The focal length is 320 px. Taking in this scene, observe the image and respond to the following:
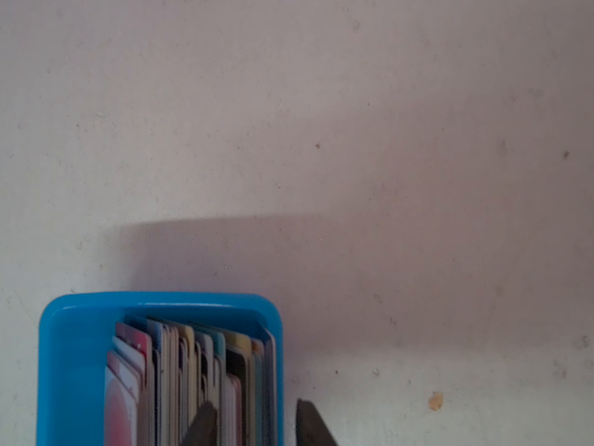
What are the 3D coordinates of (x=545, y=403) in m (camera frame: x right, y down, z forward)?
(0.102, 0.071, 0.148)

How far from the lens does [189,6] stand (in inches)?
6.84

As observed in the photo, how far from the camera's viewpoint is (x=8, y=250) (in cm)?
15.5

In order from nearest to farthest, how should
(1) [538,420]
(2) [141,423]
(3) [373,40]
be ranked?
1. (2) [141,423]
2. (1) [538,420]
3. (3) [373,40]

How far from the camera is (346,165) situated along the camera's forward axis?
161mm

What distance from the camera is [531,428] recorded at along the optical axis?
0.146 metres

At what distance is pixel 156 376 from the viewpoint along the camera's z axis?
10.6cm

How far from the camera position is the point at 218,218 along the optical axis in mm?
158

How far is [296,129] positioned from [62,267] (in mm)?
139

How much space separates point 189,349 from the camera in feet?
0.356

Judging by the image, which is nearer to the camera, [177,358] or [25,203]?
[177,358]

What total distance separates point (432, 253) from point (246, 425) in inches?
4.16

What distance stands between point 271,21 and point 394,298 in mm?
145

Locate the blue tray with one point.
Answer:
(70, 398)

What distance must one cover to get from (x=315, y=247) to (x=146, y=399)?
0.092 metres

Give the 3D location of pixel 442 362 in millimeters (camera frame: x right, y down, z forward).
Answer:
(62, 58, 149)

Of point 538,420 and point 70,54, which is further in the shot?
point 70,54

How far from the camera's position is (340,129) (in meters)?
0.164
